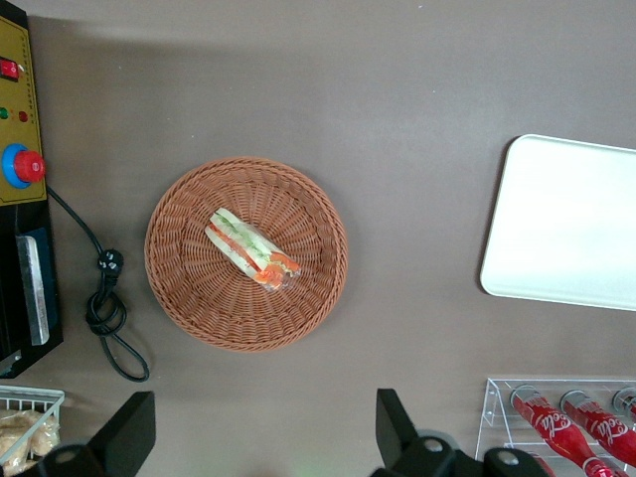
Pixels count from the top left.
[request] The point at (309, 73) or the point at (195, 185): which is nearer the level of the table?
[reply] the point at (309, 73)
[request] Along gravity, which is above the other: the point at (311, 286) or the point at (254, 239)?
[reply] the point at (254, 239)
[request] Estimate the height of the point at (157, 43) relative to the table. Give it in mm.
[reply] about 0 mm
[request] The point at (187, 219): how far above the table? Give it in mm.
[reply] about 15 mm
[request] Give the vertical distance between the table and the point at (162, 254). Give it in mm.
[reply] about 33 mm
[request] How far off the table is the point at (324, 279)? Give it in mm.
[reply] about 27 mm
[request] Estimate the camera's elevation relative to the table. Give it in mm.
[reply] about 607 mm
